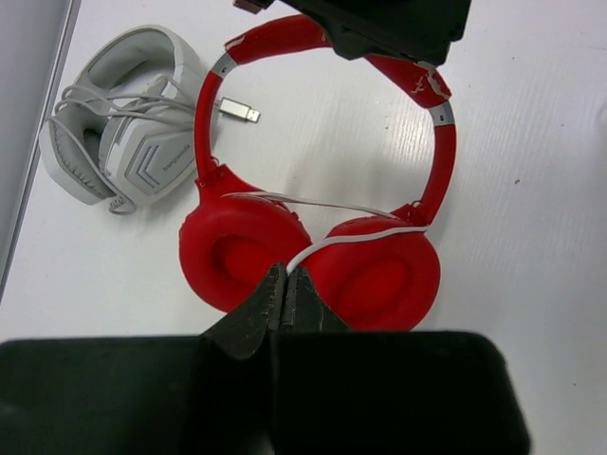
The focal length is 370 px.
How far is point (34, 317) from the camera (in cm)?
48.3
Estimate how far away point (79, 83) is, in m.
0.433
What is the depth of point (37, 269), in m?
0.491
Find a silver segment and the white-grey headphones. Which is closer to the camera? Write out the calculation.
Silver segment: pixel (441, 114), depth ≈ 22.9 cm
White-grey headphones: pixel (127, 154), depth ≈ 35.4 cm
Compare the depths: 22.9 < 35.4
Closer: silver segment
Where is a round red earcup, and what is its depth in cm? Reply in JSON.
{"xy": [234, 236], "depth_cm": 23.3}
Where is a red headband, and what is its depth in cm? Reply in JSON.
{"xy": [294, 33], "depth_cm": 20.9}
